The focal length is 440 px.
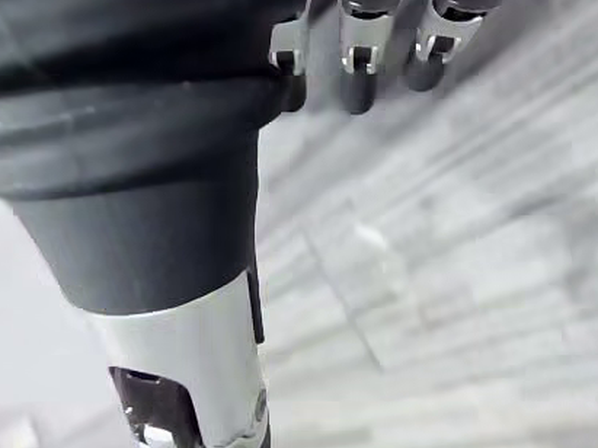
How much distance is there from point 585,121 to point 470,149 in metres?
0.126

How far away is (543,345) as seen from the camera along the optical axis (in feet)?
1.925

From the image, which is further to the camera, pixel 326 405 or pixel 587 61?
pixel 326 405

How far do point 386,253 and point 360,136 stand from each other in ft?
0.626

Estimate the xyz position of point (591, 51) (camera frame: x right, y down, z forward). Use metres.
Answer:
(0.303, -0.180, 0.463)

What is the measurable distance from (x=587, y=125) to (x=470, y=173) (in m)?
0.137

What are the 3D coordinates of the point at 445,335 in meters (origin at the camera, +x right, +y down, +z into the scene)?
(0.219, 0.166, 0.675)

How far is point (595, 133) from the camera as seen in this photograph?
1.585 ft

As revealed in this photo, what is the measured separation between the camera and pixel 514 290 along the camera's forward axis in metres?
0.590

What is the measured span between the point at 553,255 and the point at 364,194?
0.270m

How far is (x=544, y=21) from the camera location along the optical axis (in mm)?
481

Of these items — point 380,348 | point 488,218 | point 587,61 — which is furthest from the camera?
point 380,348

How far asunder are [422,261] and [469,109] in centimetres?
22.8

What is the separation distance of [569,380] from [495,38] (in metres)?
0.435

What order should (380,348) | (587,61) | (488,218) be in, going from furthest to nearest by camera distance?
(380,348) > (488,218) > (587,61)

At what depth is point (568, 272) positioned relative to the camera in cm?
54.4

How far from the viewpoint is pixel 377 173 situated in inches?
26.65

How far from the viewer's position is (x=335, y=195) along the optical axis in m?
0.742

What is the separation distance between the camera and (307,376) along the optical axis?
91.0 cm

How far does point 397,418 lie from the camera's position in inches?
31.00

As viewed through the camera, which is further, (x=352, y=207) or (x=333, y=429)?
(x=333, y=429)

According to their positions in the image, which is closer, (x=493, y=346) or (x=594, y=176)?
(x=594, y=176)

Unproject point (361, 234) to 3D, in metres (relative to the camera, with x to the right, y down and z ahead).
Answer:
(0.102, 0.017, 0.729)
